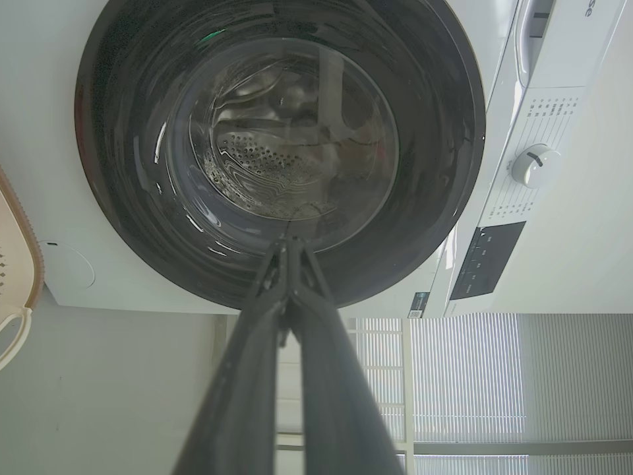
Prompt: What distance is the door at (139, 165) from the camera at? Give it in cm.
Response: 41.3 cm.

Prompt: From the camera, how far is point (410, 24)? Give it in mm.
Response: 323 mm.

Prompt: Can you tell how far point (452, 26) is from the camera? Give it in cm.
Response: 32.5 cm.

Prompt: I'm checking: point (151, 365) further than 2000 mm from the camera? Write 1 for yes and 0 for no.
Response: 0

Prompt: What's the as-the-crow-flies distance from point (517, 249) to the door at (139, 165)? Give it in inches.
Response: 23.5 in.

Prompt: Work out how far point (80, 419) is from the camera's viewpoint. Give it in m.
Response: 0.716 m.

